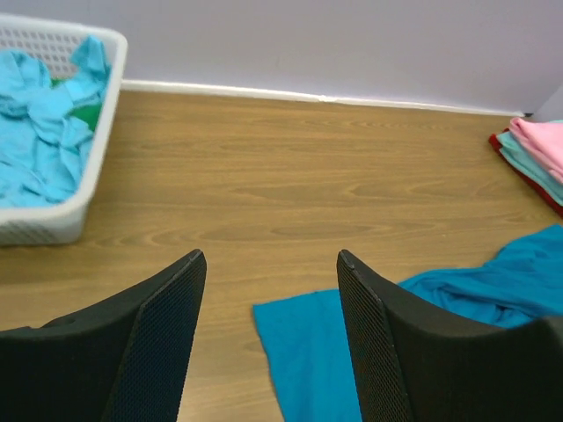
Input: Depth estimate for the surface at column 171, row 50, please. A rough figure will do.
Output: 58 cm
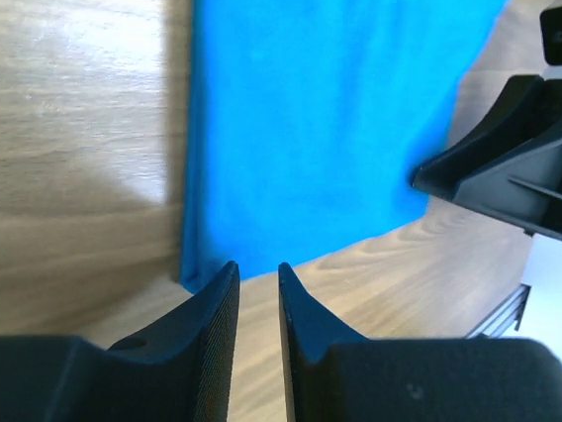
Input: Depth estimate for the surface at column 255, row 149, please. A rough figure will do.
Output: 16 cm
